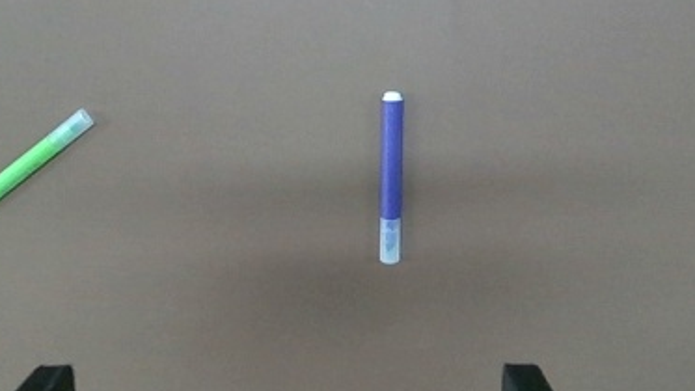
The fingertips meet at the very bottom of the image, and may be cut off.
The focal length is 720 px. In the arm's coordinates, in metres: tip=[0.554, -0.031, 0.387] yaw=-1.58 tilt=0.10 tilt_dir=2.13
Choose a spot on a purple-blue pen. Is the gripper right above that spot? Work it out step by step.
Purple-blue pen: at (394, 105)
Where the gripper would land: (365, 116)
Gap right in the image ≈ 0.022 m
Gap up in the image ≈ 0.009 m
Image right, in the arm's axes = (cos(yaw), sin(yaw)) = (cos(-1.58), sin(-1.58)) = (-0.009, -1.000)
Image up, in the arm's axes = (-sin(yaw), cos(yaw)) = (1.000, -0.009)
Move = gap right * image right + gap up * image up = 0.022 * (-0.009, -1.000) + 0.009 * (1.000, -0.009) = (0.009, -0.022) m
Goal = tip + move = (0.554, -0.031) + (0.009, -0.022) = (0.563, -0.053) m
Length of the move = sqrt(0.009^2 + (-0.022)^2) = 0.024 m
Lined up (within 0.02 m)? 0.024 >= 0.02, so no
